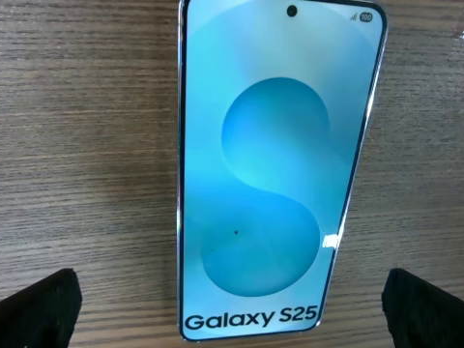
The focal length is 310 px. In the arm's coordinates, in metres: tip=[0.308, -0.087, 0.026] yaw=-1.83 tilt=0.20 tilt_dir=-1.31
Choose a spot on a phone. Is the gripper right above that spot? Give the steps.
Phone: pixel (279, 57)
Where the gripper would land: (218, 233)
Error right in the image: about 0.021 m
Error up in the image: about 0.065 m
Image right, in the arm's axes = (cos(yaw), sin(yaw)) = (cos(-1.83), sin(-1.83)) = (-0.256, -0.967)
Image up, in the arm's axes = (-sin(yaw), cos(yaw)) = (0.967, -0.256)
Move = error right * image right + error up * image up = 0.021 * (-0.256, -0.967) + 0.065 * (0.967, -0.256) = (0.057, -0.037) m
Goal = tip + move = (0.308, -0.087) + (0.057, -0.037) = (0.365, -0.124) m
Distance to move = sqrt(0.057^2 + (-0.037)^2) = 0.068 m
Lined up (within 0.02 m)? 0.068 >= 0.02, so no
